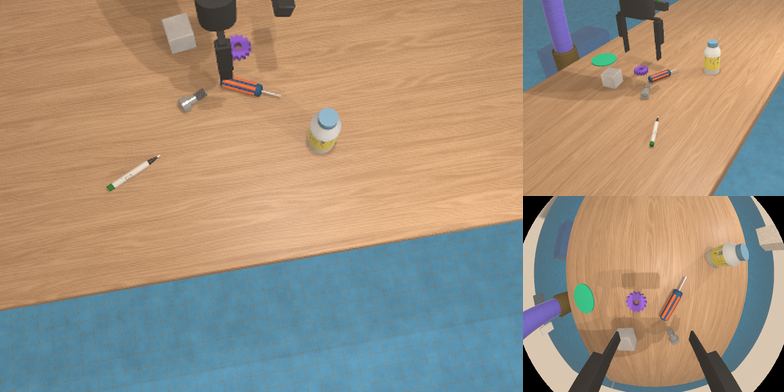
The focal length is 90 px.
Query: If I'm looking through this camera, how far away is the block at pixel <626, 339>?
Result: 16.6 cm.
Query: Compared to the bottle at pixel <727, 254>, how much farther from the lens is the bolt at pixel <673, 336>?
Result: 8.9 cm.
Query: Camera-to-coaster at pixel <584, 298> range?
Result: 18.8 cm.
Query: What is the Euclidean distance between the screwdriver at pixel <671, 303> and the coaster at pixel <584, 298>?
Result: 23.0 cm.
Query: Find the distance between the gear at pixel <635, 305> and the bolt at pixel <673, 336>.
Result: 11.8 cm.
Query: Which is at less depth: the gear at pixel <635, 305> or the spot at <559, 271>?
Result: The gear at pixel <635, 305>.
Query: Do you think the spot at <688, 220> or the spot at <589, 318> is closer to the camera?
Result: The spot at <688, 220>.
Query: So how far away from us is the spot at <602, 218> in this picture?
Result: 14.4 cm.
